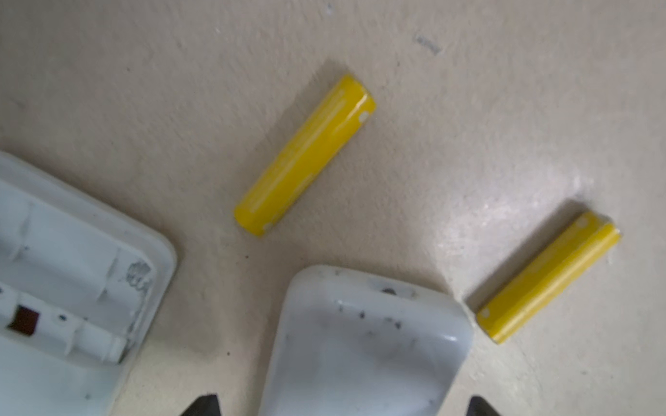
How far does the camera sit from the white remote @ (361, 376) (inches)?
~3.5 inches
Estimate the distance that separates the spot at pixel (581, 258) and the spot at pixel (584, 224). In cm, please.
~0.9 centimeters
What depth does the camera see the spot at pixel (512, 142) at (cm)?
~8.5 centimeters
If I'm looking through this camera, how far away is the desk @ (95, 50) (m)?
~0.080 meters
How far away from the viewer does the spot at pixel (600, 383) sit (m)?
~0.111 meters
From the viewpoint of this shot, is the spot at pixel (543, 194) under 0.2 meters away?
yes
